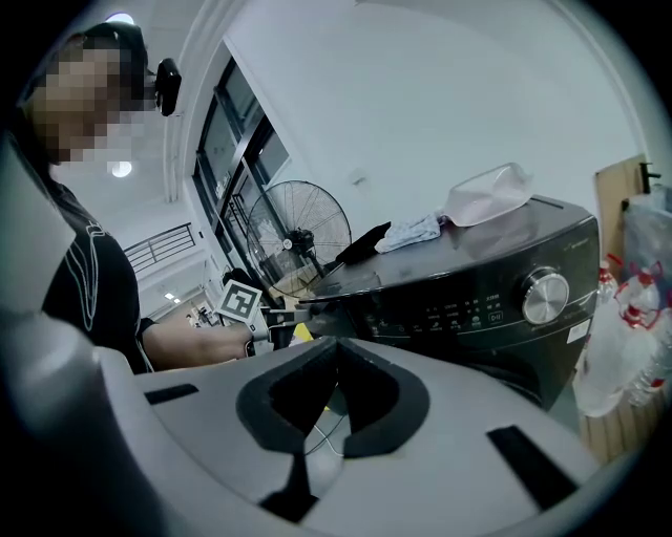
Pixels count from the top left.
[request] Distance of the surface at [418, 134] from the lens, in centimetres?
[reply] 64.9 centimetres
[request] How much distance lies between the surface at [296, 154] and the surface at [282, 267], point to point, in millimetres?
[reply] 1683 millimetres
